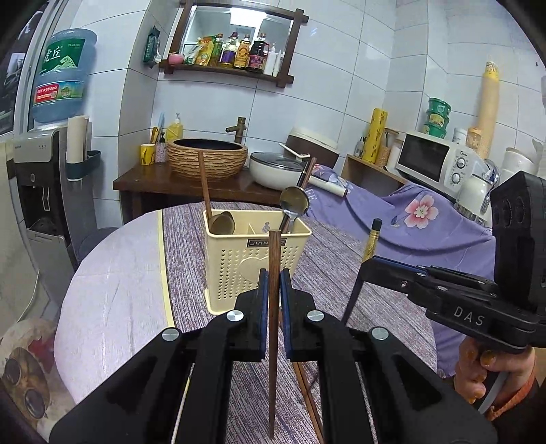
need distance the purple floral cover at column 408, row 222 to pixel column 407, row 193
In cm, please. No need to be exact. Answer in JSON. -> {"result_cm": 15}
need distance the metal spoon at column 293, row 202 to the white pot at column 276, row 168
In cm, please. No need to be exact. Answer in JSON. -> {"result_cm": 55}
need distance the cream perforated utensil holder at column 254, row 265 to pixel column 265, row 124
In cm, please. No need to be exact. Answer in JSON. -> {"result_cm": 108}
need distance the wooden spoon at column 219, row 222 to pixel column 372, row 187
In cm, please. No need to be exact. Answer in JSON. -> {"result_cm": 125}
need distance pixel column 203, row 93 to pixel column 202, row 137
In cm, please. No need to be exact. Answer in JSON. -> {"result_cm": 27}
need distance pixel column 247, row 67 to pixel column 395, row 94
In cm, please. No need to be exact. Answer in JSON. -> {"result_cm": 99}
